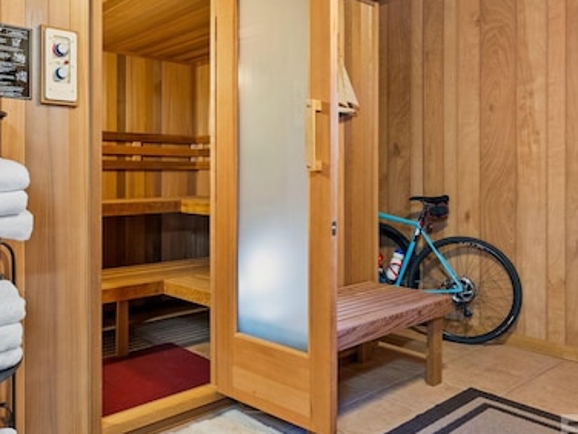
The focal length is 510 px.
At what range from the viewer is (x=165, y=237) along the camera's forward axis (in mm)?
4409

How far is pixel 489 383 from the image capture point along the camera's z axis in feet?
9.86

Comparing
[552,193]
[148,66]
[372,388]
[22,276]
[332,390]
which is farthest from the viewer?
[148,66]

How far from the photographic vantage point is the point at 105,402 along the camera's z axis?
247 cm

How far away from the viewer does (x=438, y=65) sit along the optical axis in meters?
3.78

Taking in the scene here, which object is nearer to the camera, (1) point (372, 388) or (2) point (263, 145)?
(2) point (263, 145)

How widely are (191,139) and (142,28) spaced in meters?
1.27

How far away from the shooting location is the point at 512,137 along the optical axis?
3509 mm

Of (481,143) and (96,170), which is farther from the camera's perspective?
(481,143)

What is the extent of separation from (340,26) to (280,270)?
1498 millimetres

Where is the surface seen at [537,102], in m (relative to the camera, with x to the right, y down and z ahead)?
(1.55, -0.74, 3.40)

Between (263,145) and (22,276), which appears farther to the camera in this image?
(263,145)

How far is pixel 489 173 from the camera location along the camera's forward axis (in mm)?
3625

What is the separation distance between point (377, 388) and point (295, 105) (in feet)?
5.22

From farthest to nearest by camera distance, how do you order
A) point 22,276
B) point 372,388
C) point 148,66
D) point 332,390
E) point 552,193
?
point 148,66, point 552,193, point 372,388, point 332,390, point 22,276

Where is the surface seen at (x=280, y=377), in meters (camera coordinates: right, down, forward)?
(-0.05, 0.69, 2.30)

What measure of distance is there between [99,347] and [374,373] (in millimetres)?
1669

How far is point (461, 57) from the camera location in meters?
3.67

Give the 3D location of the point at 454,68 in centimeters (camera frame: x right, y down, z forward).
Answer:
(115, -106, 371)

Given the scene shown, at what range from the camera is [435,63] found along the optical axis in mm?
3795

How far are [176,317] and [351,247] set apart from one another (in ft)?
5.48

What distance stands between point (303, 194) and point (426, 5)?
235 cm

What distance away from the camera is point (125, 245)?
4132 millimetres
